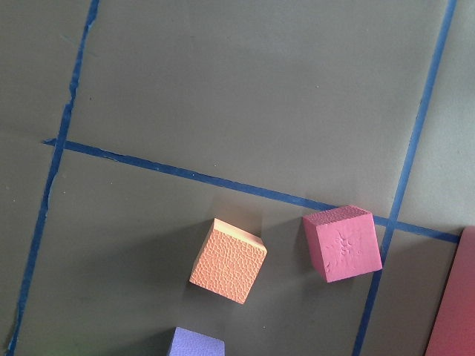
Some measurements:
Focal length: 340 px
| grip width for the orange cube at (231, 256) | 2.4 inches. |
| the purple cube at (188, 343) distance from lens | 15.0 inches. |
